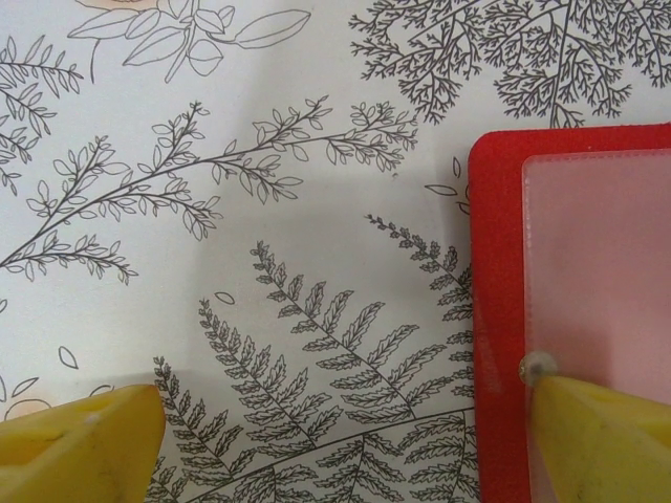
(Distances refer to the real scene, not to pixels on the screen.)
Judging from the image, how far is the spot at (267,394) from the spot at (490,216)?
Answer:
2.6 in
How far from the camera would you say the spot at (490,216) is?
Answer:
3.6 in
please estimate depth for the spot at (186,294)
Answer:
4.0 in
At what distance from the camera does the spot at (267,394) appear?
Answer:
3.9 in
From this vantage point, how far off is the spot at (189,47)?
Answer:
4.2 in
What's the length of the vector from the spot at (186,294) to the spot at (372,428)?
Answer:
2.2 in
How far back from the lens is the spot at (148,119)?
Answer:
4.1 in
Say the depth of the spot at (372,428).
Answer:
3.8 in
